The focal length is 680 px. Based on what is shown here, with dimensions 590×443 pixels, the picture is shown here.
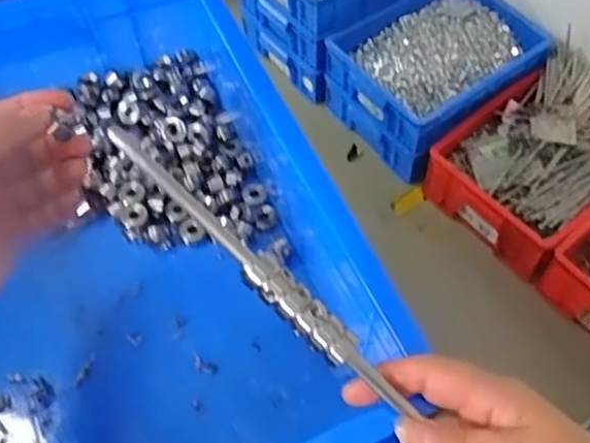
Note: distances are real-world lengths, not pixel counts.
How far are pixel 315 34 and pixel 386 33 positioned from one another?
175 mm

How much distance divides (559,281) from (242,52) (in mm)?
987

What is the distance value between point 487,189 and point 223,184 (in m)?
0.954

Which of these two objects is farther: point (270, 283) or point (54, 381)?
point (54, 381)

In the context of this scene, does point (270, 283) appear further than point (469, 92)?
No

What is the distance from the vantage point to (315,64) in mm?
1540

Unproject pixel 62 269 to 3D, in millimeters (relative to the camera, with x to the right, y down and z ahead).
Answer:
(-168, 34, 509)

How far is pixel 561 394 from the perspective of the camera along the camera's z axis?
135.6cm

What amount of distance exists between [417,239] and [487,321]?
22.2 centimetres

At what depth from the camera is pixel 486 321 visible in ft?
4.598

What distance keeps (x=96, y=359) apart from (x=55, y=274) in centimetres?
7.5

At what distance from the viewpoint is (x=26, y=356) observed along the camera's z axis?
47.7cm

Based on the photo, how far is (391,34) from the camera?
4.999 ft

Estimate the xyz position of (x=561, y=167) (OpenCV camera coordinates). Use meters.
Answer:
(0.557, -0.113, 1.389)

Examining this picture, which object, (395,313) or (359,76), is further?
(359,76)

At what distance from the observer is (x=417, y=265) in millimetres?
1461

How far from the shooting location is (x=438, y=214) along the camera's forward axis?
55.86 inches

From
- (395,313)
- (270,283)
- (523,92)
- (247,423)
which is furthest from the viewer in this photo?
(523,92)

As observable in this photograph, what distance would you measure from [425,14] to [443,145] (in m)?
0.397

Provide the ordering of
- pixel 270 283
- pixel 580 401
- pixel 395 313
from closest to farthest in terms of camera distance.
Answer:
1. pixel 270 283
2. pixel 395 313
3. pixel 580 401

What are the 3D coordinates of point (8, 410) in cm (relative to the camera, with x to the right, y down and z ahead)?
(-18.4, 12.1, 46.0)

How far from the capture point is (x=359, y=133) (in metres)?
1.573

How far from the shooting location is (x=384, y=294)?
15.22 inches
